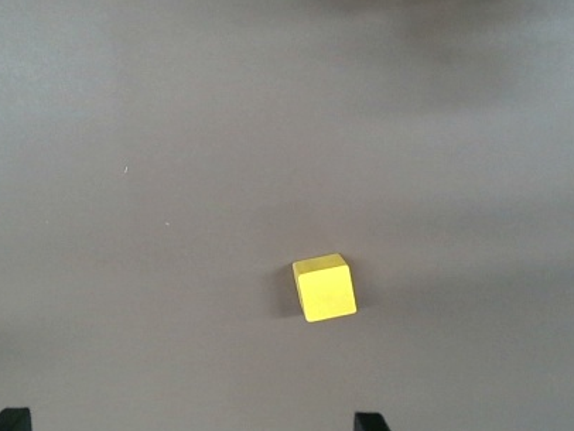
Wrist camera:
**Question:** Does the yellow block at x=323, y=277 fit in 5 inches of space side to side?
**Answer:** yes

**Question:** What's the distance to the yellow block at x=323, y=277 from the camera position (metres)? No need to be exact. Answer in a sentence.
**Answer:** The camera sees the yellow block at x=323, y=277 at a depth of 0.52 metres.

